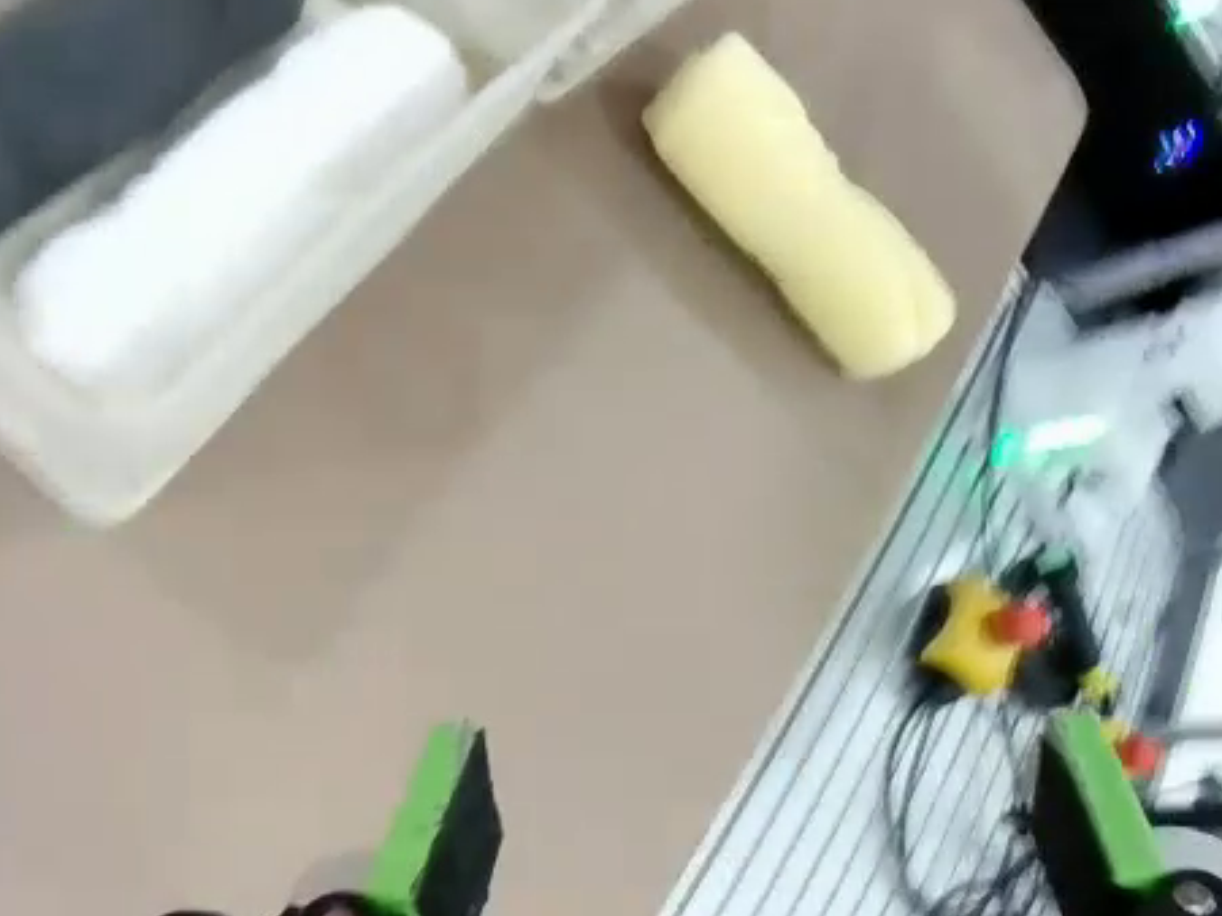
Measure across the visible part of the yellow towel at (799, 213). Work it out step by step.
Actual size ≈ 6.9 cm
Edge pixels: (750, 256), (843, 176)
Size in pixels = √((843 − 750)² + (256 − 176)²) = 123 px
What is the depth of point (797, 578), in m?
0.555
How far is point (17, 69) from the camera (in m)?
0.257
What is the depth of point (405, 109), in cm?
35.2
